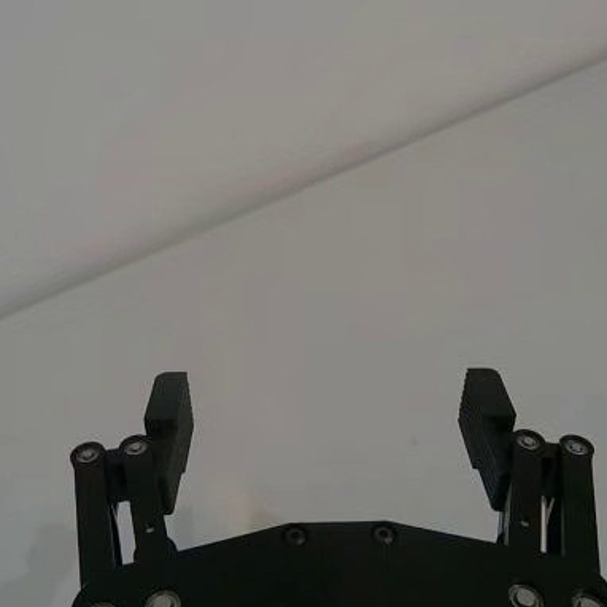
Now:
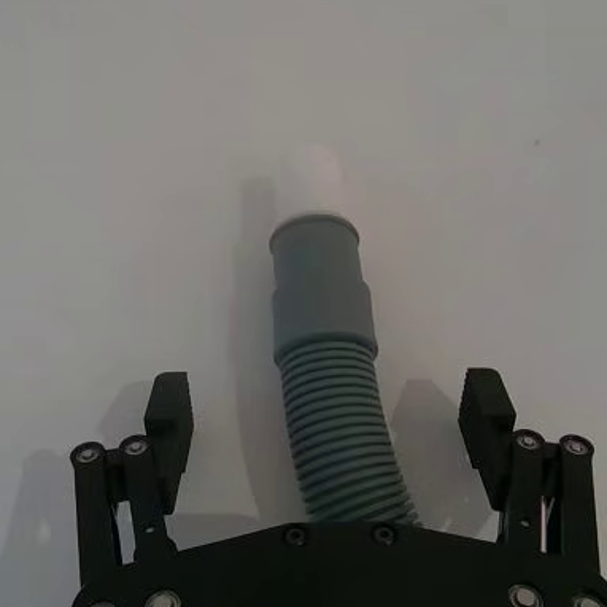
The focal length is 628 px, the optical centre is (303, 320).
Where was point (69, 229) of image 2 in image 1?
[35, 575]
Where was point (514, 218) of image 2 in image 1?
[398, 513]
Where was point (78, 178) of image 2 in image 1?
[45, 526]
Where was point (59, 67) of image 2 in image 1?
[36, 428]
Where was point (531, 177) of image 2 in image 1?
[411, 471]
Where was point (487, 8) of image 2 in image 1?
[369, 326]
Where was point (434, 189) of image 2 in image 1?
[331, 496]
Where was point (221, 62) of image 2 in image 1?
hidden
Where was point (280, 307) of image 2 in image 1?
out of view
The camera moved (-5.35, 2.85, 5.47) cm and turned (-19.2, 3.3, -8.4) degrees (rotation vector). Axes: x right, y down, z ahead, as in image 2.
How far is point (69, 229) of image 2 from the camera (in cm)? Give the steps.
Same point in image 1: (35, 575)
Lens distortion: small
With the camera's turn undone = (35, 575) rotated by (19.2, -3.3, 8.4) degrees = (-8, 314)
Disparity in y = 314 - 229 = 85 px
Pixels from centre = 314 - 320 = -6 px
Depth = (focal length * move down - pixels from centre * move ahead) / disparity = (628 * 2.85 - (-6) * 5.47) / 85 = (1789.8 - (-32.82)) / 85 = 1822.62 / 85 = 21.4 cm
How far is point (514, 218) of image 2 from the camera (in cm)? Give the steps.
Same point in image 1: (398, 513)
Lens distortion: small
With the camera's turn undone = (398, 513) rotated by (19.2, -3.3, 8.4) degrees = (345, 305)
Disparity in x = 345 - 514 = -169 px
Pixels from centre = 345 - 303 = 42 px
Depth = (focal length * move right - pixels from centre * move ahead) / disparity = (628 * (-5.35) - 42 * 5.47) / (-169) = (-3359.8 - 229.74) / (-169) = -3589.54 / (-169) = 21.2 cm
